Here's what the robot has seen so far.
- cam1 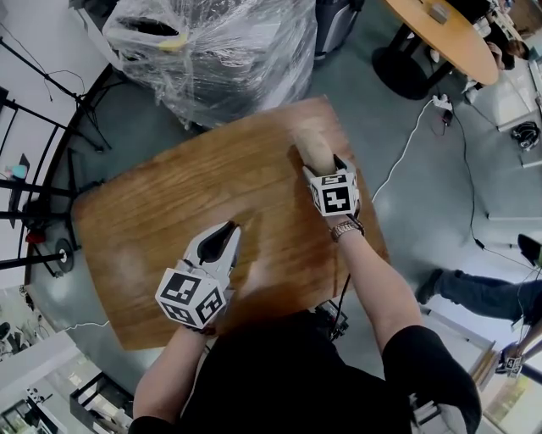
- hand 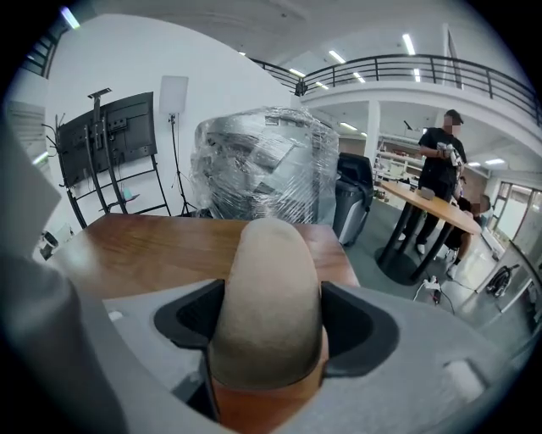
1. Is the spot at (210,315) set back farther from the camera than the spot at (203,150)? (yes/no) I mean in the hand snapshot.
No
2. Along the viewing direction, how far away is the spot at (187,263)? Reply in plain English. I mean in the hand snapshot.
The camera is 188 millimetres from the spot at (187,263).
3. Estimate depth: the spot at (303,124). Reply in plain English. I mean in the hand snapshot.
The spot at (303,124) sits about 386 millimetres away.
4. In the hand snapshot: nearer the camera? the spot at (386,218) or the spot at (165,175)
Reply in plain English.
The spot at (165,175) is nearer.
